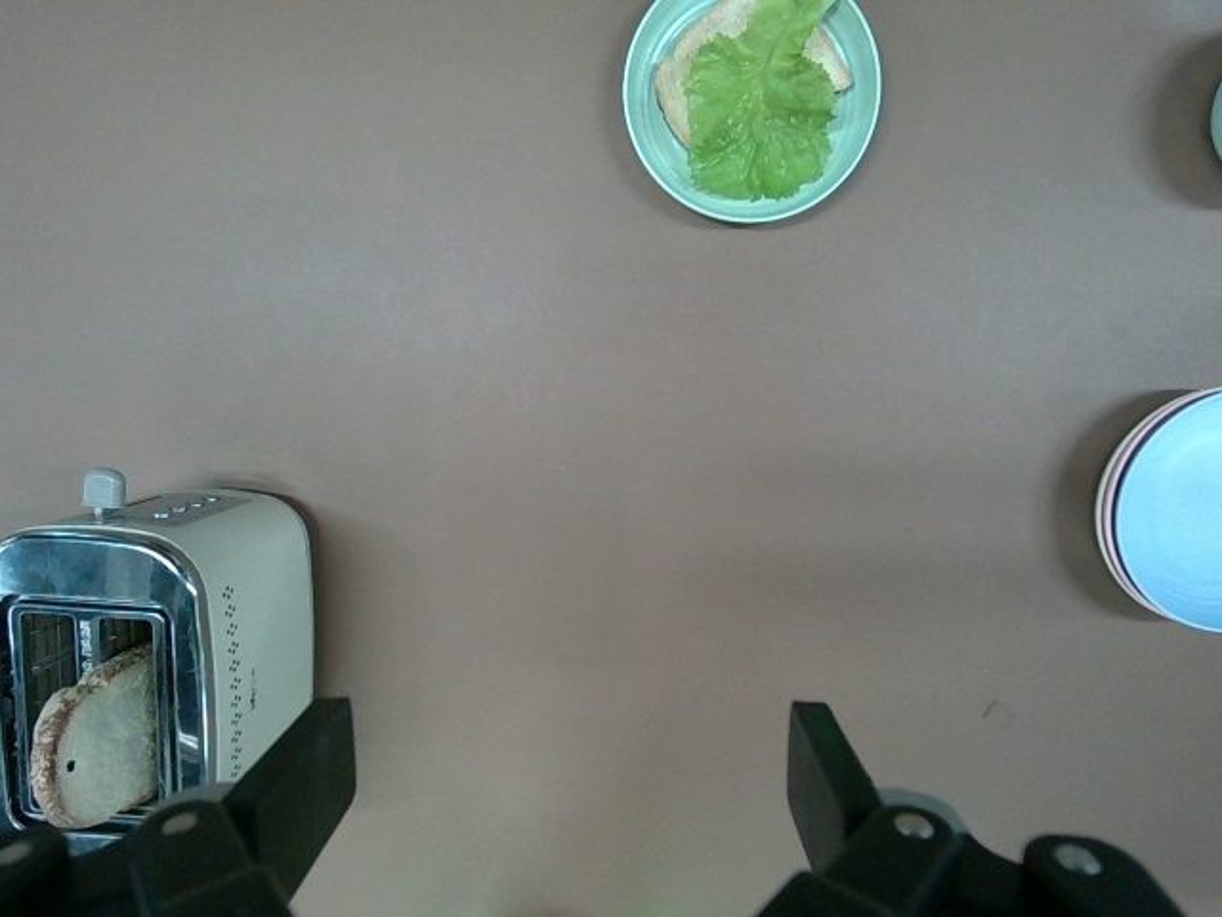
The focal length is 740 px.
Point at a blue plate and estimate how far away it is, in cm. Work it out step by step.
Location: (1179, 512)
Opposite edges: (1168, 417), (1168, 616)
Span in pixels = 616 − 417 = 199 px
Physical span ≈ 16.2 cm
Distance = focal length × physical span ÷ span in pixels = 740 × 16.2 ÷ 199 = 60.2 cm
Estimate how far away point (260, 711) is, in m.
0.557
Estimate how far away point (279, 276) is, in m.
0.621
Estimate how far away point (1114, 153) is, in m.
0.592
